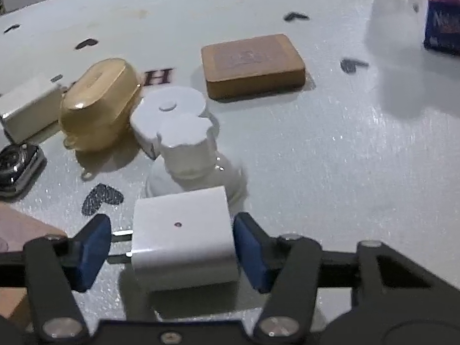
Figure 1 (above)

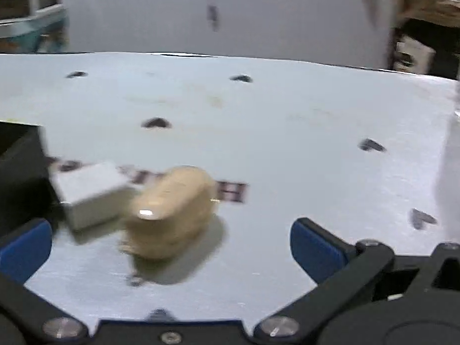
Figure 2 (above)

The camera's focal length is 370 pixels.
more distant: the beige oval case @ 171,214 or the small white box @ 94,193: The small white box
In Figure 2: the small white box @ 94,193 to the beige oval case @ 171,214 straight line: 6.8 cm
